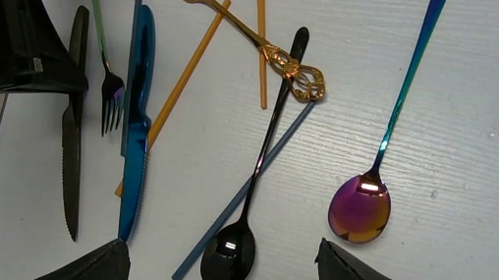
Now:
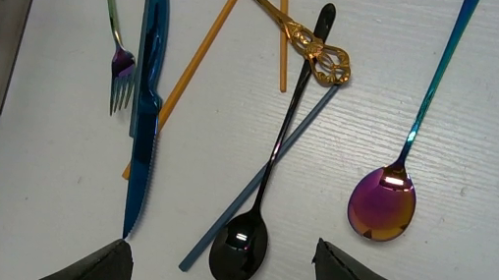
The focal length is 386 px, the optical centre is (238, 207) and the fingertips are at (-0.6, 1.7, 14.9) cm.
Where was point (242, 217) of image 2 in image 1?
[230, 227]
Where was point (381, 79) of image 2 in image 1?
[353, 94]
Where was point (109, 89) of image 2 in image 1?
[100, 111]
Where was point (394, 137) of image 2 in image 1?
[368, 146]
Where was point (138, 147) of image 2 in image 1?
[130, 165]
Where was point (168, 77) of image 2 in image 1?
[156, 98]
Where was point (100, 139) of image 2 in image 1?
[93, 159]
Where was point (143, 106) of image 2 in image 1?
[133, 127]
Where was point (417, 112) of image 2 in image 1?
[388, 123]
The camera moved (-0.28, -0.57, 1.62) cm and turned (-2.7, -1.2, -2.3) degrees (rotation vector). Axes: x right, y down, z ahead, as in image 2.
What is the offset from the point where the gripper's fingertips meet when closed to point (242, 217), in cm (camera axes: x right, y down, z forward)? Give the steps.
Match in image 1: (230, 227)
Lens distortion: small
With the camera's turn undone = (230, 227) rotated by (2.7, 1.2, 2.3) degrees = (238, 209)
Disparity in y = 209 - 217 = -8 px, too small to triangulate
Estimated depth ≈ 27.6 cm
Right of the camera = (x - centre x) · depth / focal length = (242 - 238) · 27.6 / 386 = 0.3 cm
Down from the camera = (y - centre y) · depth / focal length = (217 - 207) · 27.6 / 386 = 0.7 cm
Offset = (right, down, depth) - fingertips = (0.3, 0.7, 27.6) - (-0.6, 1.7, 14.9) = (0.9, -1.0, 12.7) cm
Between the fingers? no
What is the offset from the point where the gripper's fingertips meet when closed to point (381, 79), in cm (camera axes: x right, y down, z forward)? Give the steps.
Match in image 1: (353, 94)
Lens distortion: small
With the camera's turn undone = (353, 94) rotated by (2.7, 1.2, 2.3) degrees = (369, 78)
Disparity in x = 369 - 381 = -12 px
Pixels from centre = 369 - 238 = 131 px
Depth = (focal length · move right - pixels from centre · move ahead) / disparity = (386 · (-0.28) - 131 · 1.62) / (-12) = (-108.08 - 212.22) / (-12) = -320.3 / (-12) = 26.7 cm
Right of the camera = (x - centre x) · depth / focal length = (381 - 238) · 26.7 / 386 = 9.9 cm
Down from the camera = (y - centre y) · depth / focal length = (79 - 207) · 26.7 / 386 = -8.9 cm
Offset = (right, down, depth) - fingertips = (9.9, -8.9, 26.7) - (-0.6, 1.7, 14.9) = (10.5, -10.6, 11.8) cm
Between the fingers? no
